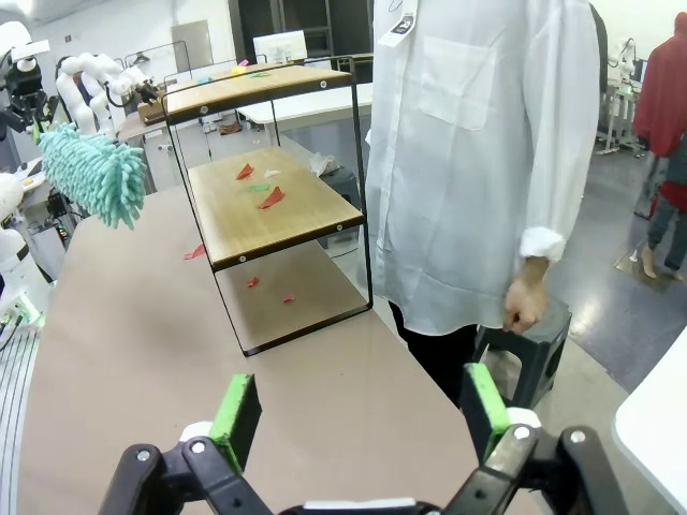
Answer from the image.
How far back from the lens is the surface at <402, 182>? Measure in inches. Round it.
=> 25 inches.
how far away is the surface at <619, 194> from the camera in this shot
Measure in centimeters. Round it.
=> 255 centimeters.
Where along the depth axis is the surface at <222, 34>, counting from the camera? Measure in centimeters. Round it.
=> 541 centimeters.
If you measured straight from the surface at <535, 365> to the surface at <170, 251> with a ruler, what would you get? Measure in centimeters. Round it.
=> 106 centimeters.
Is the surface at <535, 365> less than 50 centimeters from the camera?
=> No.
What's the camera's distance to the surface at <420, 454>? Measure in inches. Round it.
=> 15 inches.
